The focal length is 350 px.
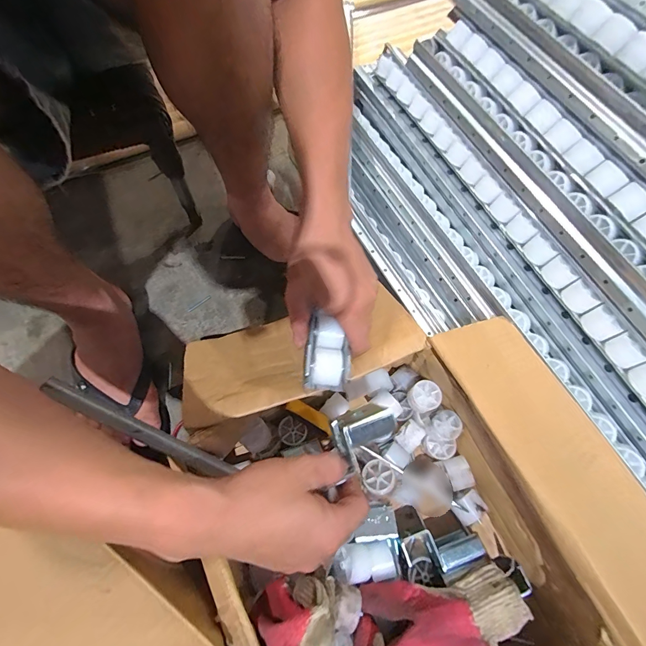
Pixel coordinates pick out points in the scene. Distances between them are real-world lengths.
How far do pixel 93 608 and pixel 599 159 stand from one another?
62.4 cm

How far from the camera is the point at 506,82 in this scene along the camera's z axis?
0.444 meters

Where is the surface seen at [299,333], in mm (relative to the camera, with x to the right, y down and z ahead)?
(-24, 10, 347)

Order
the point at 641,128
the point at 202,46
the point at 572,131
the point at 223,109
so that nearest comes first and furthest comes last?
the point at 202,46 → the point at 223,109 → the point at 641,128 → the point at 572,131

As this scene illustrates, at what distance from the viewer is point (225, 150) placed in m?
0.365

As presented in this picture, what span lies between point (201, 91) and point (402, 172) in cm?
35.1

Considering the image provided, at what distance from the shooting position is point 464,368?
13.63 inches

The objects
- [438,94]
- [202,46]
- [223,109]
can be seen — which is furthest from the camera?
[438,94]

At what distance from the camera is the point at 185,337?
498 millimetres

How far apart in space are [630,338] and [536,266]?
0.123 meters

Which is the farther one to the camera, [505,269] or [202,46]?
[505,269]

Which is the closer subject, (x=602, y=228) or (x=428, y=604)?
(x=428, y=604)

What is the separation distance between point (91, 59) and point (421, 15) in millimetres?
767

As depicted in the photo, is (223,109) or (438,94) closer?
(223,109)

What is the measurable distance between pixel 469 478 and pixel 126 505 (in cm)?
34.3

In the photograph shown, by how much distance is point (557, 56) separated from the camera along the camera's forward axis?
15.73 inches

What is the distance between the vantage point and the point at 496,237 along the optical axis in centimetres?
46.3

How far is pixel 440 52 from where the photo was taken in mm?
501

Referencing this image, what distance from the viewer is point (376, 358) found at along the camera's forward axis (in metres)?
0.370

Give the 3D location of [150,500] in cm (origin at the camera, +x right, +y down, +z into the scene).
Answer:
(-10.0, 10.3, 20.0)

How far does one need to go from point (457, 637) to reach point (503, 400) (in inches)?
8.38

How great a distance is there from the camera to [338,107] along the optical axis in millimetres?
315

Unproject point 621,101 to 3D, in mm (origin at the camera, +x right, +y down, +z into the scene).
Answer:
(309, -229, 360)
